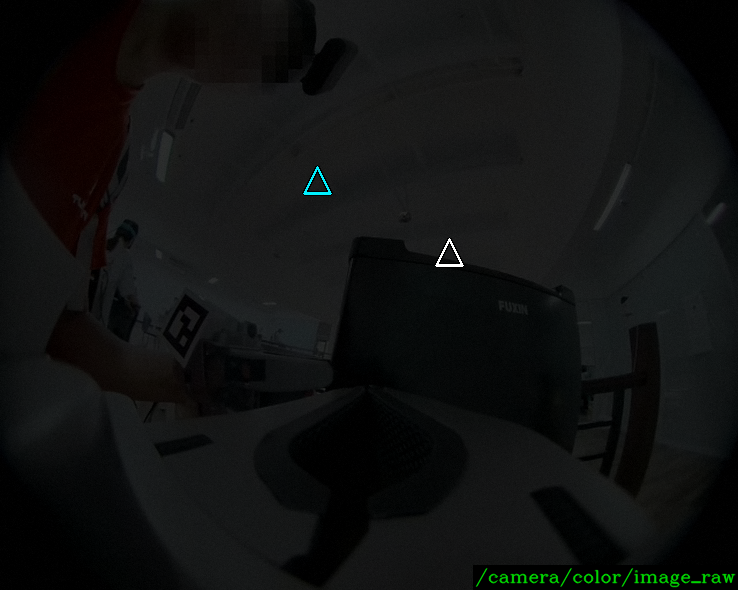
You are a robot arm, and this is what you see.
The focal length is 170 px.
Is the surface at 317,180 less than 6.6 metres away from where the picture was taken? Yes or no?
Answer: Yes.
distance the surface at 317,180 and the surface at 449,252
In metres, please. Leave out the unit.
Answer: 3.47
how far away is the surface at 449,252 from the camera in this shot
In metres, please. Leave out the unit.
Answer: 4.22
